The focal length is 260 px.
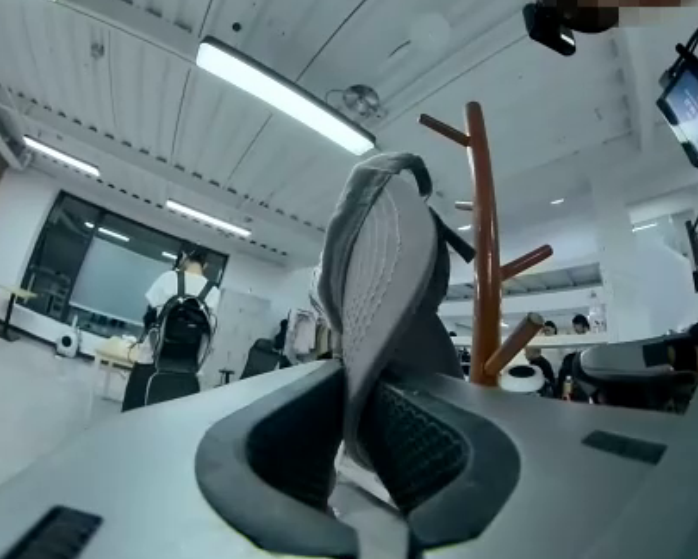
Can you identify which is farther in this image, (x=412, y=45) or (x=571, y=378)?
(x=571, y=378)

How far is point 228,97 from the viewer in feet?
5.183

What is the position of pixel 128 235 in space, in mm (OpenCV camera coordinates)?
(-3908, -647, 3738)

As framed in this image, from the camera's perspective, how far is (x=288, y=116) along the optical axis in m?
1.748

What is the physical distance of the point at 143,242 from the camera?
12.825 feet

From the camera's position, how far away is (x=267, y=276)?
5197 mm

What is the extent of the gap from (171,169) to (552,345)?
12.999 ft

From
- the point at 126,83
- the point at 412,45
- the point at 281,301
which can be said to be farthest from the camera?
the point at 281,301

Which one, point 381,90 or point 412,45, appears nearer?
point 412,45

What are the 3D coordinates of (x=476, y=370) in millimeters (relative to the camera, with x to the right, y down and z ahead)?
(136, 100, 264)

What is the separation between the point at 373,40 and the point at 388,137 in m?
0.804

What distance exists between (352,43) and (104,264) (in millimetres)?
4967

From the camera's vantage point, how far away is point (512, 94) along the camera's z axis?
1.252 meters

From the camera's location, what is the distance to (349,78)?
136.9 cm

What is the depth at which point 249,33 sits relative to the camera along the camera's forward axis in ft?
3.529

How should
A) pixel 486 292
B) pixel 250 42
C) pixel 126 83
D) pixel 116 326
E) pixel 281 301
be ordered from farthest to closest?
pixel 281 301, pixel 116 326, pixel 126 83, pixel 250 42, pixel 486 292

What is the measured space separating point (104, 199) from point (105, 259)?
1057 millimetres

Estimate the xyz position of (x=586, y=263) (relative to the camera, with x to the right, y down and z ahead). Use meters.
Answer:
(1.365, -0.044, 1.205)

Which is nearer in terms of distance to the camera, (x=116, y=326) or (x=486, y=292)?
(x=486, y=292)

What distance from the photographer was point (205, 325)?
1424 mm

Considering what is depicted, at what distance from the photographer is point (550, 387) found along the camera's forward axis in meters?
1.527

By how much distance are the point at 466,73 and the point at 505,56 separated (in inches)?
10.20

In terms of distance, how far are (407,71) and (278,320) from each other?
4.796 metres
